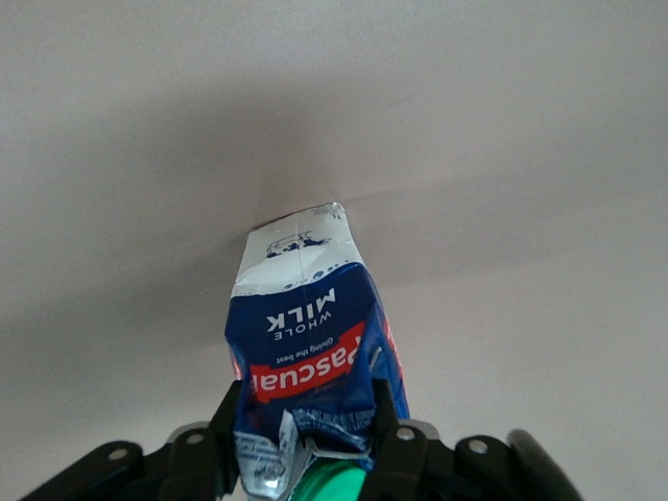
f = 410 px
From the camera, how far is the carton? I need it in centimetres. 16.1 cm.
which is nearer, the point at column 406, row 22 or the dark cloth I can't tell, because I don't see any dark cloth.
